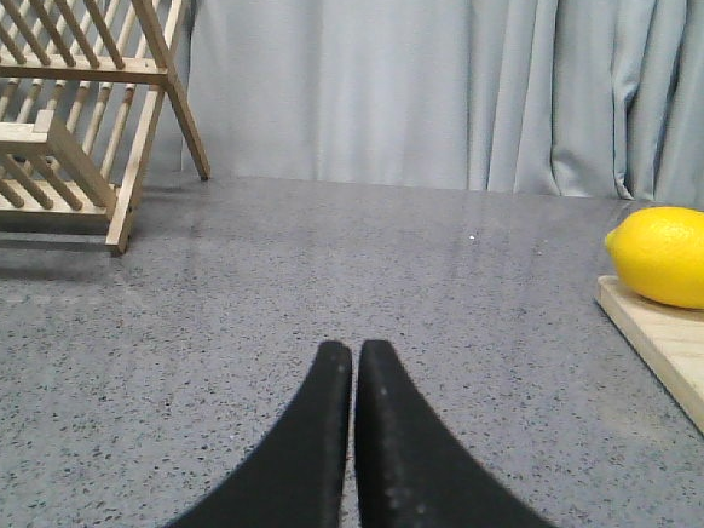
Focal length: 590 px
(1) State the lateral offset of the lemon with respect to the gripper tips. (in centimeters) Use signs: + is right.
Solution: 19.9
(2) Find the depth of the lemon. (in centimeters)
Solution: 36.7
